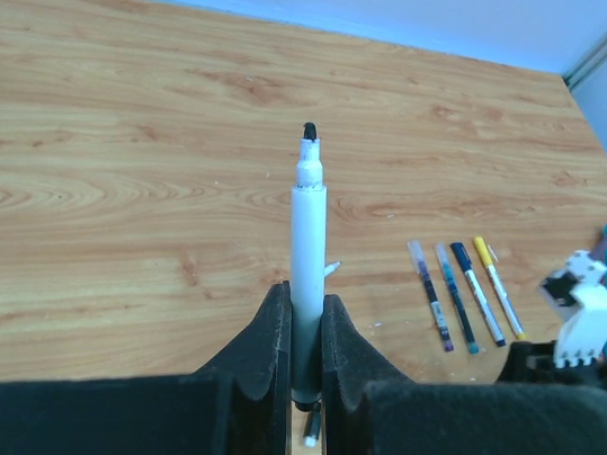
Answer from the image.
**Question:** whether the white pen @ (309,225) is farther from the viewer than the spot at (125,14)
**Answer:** No

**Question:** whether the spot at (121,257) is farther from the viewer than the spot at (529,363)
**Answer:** Yes

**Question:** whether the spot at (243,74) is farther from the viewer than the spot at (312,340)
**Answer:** Yes

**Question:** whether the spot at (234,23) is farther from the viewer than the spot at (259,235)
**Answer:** Yes

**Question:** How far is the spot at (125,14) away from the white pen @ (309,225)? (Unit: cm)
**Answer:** About 61.4 cm apart.

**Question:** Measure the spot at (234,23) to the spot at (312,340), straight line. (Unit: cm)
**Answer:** Just about 66.4 cm.

